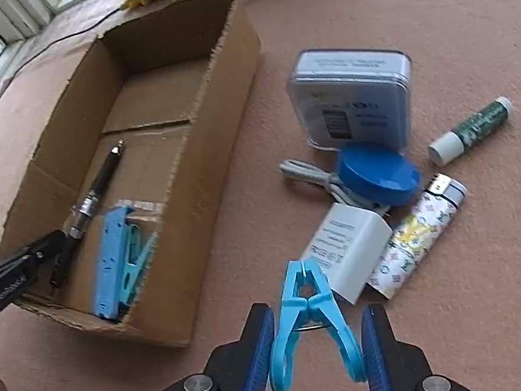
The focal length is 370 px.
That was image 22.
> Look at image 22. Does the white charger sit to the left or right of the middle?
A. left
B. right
B
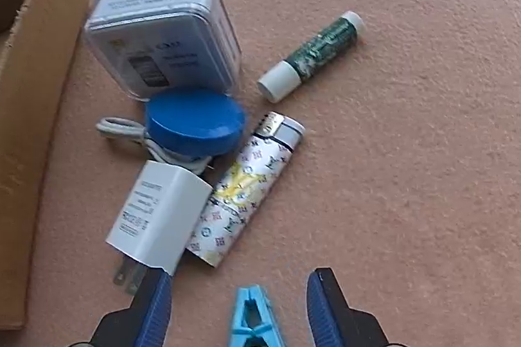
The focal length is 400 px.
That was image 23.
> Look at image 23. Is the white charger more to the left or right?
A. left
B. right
A
